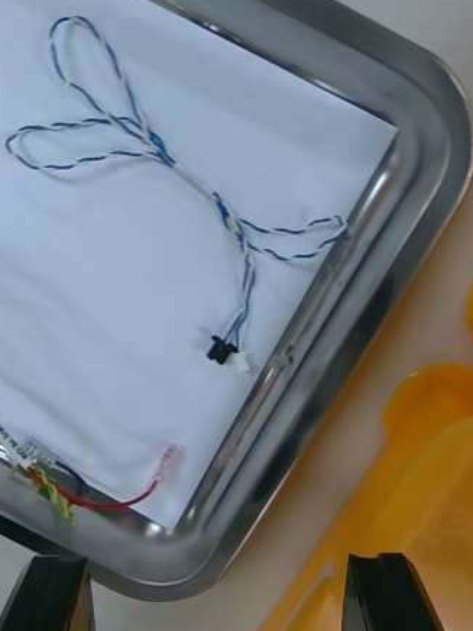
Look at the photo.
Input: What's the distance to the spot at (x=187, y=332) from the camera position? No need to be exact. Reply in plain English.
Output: From where the picture was taken, the spot at (x=187, y=332) is about 0.25 metres away.
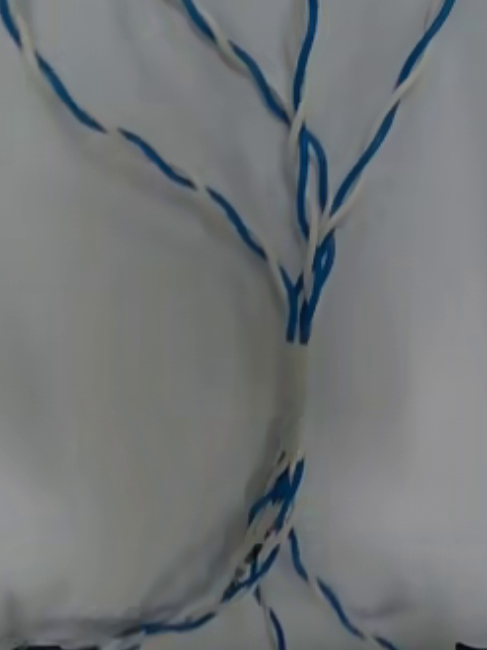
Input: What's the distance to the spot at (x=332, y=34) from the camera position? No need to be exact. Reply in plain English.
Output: From where the picture was taken, the spot at (x=332, y=34) is about 0.10 metres away.
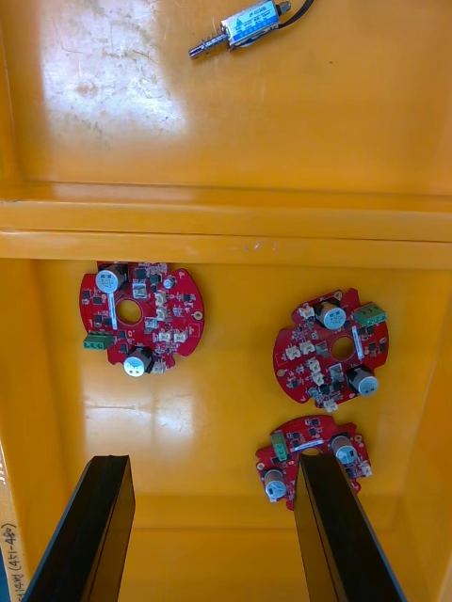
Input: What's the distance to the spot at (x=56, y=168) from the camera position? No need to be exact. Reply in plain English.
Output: From where the picture was taken, the spot at (x=56, y=168) is about 0.24 metres away.
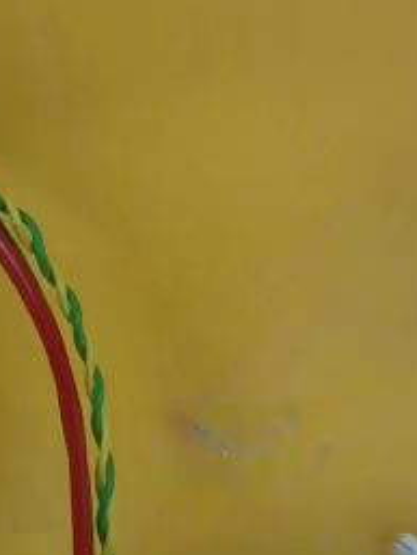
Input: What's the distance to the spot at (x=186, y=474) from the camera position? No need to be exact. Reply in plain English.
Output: From where the picture was taken, the spot at (x=186, y=474) is about 0.12 metres away.
